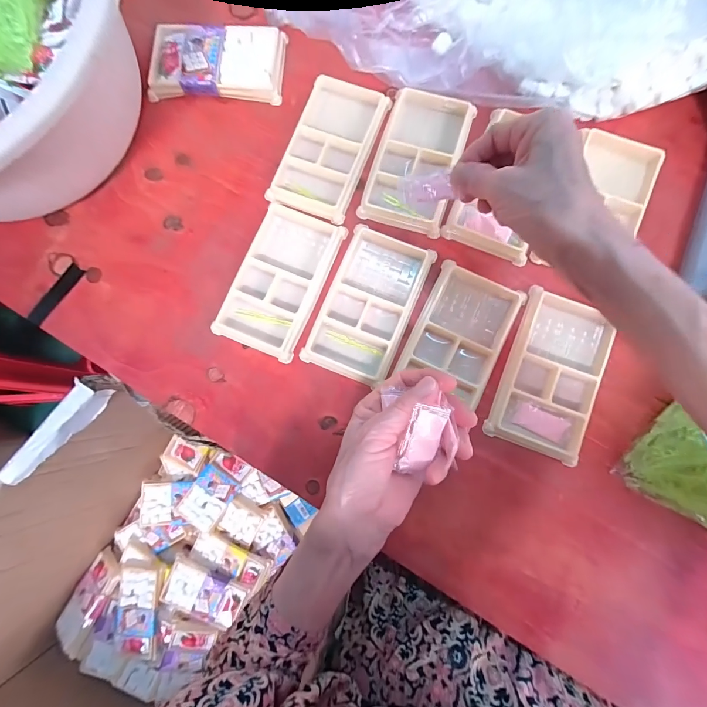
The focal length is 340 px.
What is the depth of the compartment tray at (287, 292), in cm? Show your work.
Opposite edges: (307, 215), (249, 347)
Actual size: about 13.4 cm
Size in the image = sqrt((307 - 249)^2 + (347 - 215)^2) = 144 px
Depth = focal length * actual size / size in the image = 340 * 13.4 / 144 = 31.6 cm
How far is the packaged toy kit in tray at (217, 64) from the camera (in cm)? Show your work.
Opposite edges: (150, 62), (283, 66)
Actual size: about 13.4 cm
Size in the image = sqrt((283 - 150)^2 + (66 - 62)^2) = 133 px
Depth = focal length * actual size / size in the image = 340 * 13.4 / 133 = 34.3 cm
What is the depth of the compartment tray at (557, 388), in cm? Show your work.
Opposite edges: (579, 302), (529, 449)
Actual size: about 13.3 cm
Size in the image = sqrt((579 - 529)^2 + (449 - 302)^2) = 155 px
Depth = focal length * actual size / size in the image = 340 * 13.3 / 155 = 29.2 cm
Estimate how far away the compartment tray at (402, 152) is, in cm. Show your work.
Opposite edges: (436, 94), (396, 228)
Actual size: about 13.4 cm
Size in the image = sqrt((436 - 396)^2 + (228 - 94)^2) = 140 px
Depth = focal length * actual size / size in the image = 340 * 13.4 / 140 = 32.5 cm
